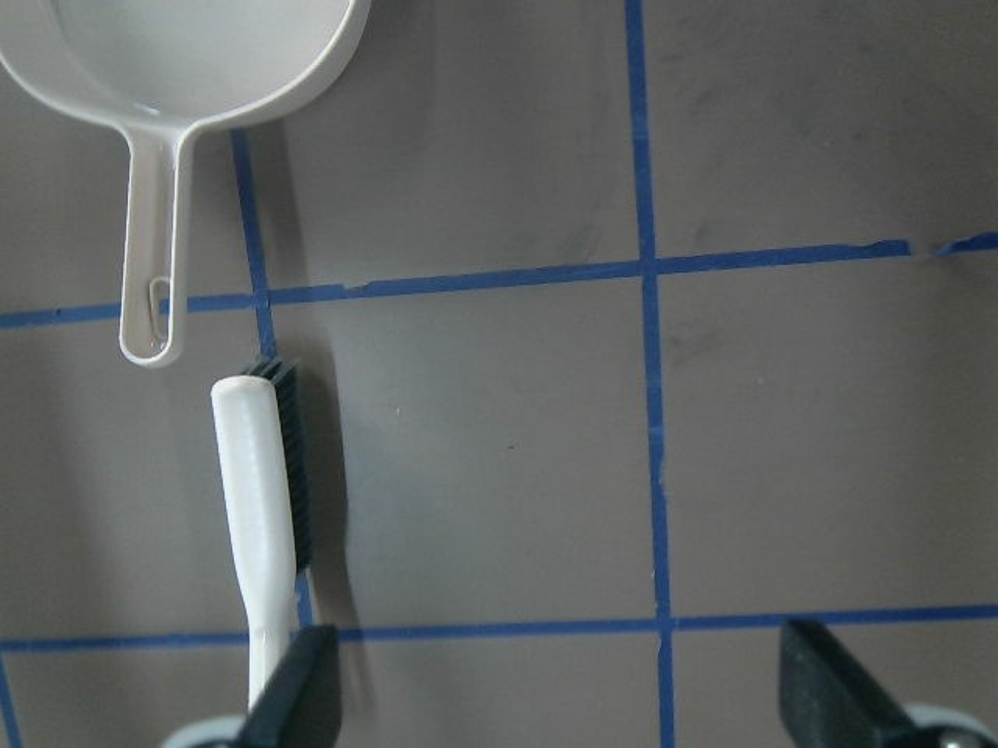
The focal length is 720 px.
Homework: given the wrist camera view, must the robot's hand move up or down to point directly at the brush handle seen at <244, 401>?
Answer:
up
By how much should the gripper move forward to bring its tips level with the brush handle seen at <244, 401>? (Unit: cm)
Answer:
approximately 26.0 centimetres
Should the TCP slide left or right to align with the brush handle seen at <244, 401>?
Answer:
left
